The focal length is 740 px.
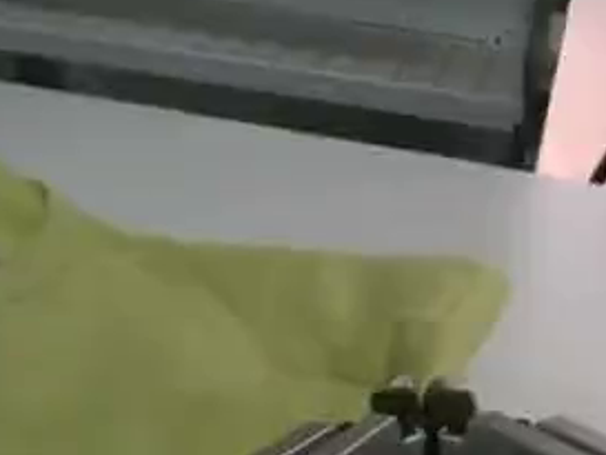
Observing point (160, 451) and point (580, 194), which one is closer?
point (160, 451)

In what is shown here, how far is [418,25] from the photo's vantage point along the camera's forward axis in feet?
4.208

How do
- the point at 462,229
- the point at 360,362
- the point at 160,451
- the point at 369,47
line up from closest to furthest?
the point at 160,451
the point at 360,362
the point at 462,229
the point at 369,47

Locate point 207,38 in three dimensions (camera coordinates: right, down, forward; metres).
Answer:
(-0.138, -0.281, 1.138)

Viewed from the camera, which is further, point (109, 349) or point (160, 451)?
point (109, 349)

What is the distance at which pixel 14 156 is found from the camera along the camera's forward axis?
1.586 ft

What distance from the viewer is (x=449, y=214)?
1.449 feet

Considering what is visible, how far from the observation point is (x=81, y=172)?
1.535 feet

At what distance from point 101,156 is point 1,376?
0.240 meters

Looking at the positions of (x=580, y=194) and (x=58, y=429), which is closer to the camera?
(x=58, y=429)

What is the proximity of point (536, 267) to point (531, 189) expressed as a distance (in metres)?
0.123

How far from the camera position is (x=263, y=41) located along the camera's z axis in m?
1.153

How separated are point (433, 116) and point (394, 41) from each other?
0.948ft

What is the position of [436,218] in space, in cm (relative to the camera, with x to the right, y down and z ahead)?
(8.1, -0.5, 43.7)

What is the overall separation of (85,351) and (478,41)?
3.628 ft

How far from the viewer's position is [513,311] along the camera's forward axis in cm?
34.1

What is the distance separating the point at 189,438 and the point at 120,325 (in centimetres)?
6.9

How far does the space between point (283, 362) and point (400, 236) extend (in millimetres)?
141

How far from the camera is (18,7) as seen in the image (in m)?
1.248

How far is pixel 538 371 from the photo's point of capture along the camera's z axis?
29.7 cm

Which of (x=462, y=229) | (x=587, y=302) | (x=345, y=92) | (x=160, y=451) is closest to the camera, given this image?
(x=160, y=451)

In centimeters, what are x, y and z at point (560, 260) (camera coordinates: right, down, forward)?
(14.3, 1.8, 39.3)

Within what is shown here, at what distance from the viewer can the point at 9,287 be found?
32.7 cm
